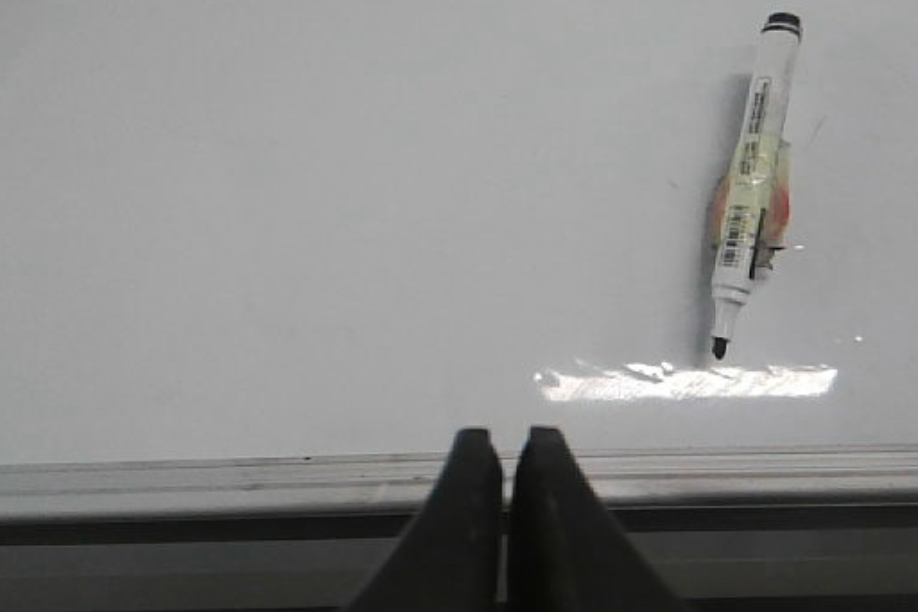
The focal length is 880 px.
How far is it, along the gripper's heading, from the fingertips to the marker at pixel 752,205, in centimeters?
21.8 centimeters in the pointing direction.
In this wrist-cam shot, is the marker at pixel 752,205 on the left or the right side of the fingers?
Right!
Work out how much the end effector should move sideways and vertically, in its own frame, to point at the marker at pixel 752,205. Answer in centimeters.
It's 9.5 centimeters right and 3.3 centimeters down.
